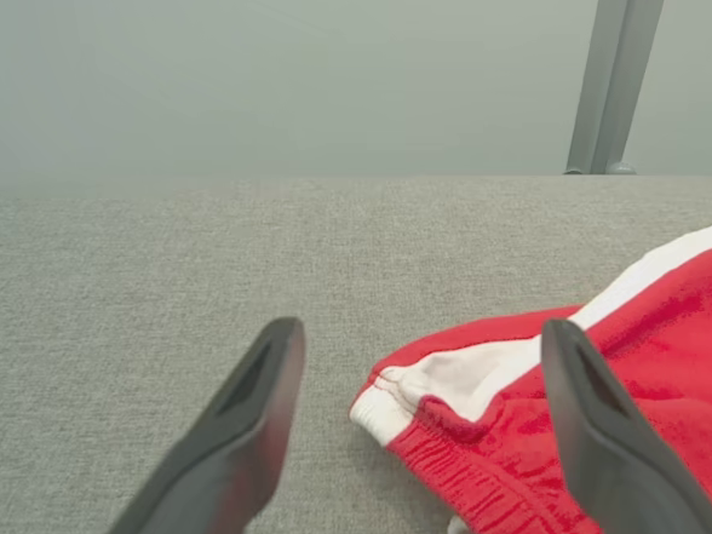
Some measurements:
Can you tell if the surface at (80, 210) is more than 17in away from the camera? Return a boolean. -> false
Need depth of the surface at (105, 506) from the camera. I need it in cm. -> 17.6cm
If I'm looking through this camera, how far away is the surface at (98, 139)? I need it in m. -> 0.636m
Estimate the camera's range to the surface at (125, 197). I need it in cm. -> 33.6cm
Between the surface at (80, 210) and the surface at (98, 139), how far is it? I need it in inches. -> 13.6in
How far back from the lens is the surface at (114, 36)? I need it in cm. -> 57.7cm
